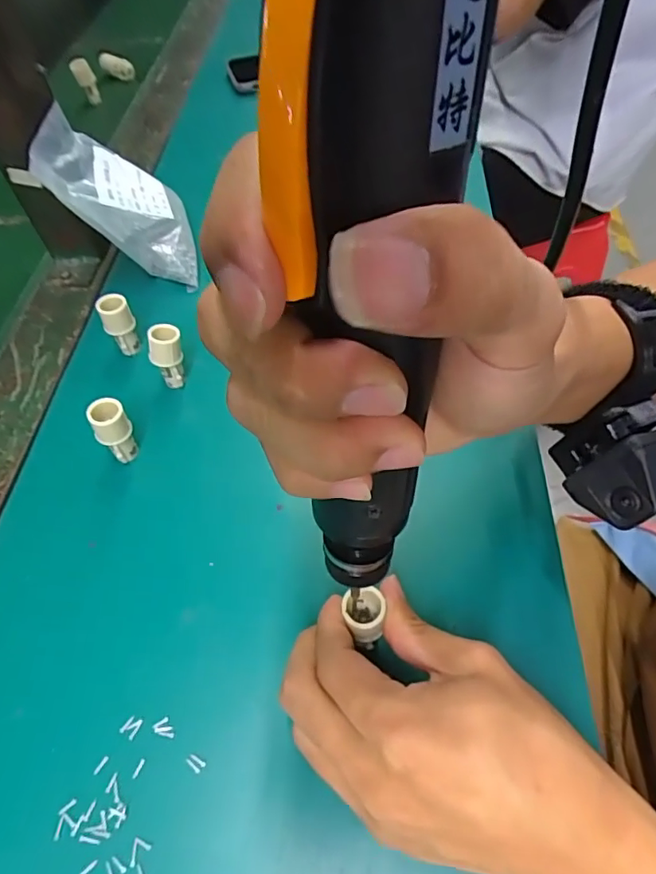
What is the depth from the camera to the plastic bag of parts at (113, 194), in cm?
40.1
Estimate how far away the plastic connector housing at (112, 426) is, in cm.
31.3
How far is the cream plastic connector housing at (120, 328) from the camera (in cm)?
36.3
